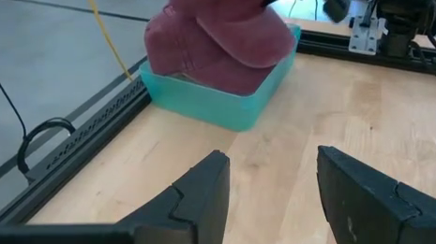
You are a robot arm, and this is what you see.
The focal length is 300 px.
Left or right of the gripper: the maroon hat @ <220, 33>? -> Left
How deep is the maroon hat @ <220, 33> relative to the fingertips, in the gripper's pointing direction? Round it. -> Approximately 33 centimeters
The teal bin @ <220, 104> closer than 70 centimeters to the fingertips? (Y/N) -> Y
